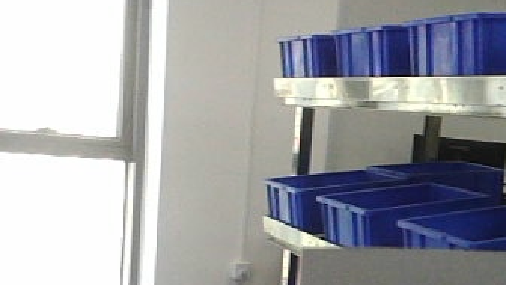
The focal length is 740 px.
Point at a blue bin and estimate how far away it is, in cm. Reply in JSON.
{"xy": [359, 217], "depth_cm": 223.7}
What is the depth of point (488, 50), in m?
1.752
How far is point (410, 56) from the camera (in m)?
2.041
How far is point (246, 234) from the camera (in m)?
3.758
